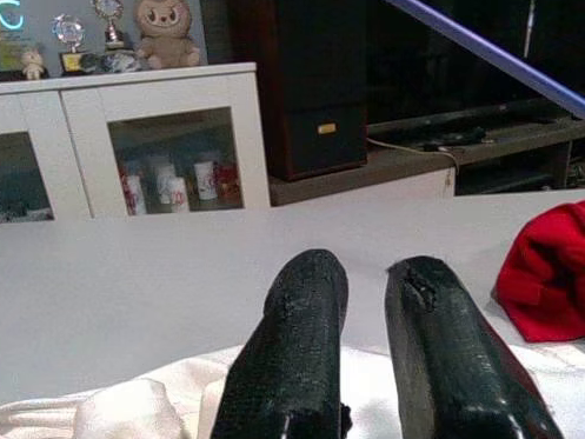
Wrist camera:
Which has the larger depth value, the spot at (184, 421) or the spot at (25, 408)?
The spot at (25, 408).
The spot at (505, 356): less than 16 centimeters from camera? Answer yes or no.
Yes.
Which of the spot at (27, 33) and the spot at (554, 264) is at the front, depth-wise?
The spot at (554, 264).
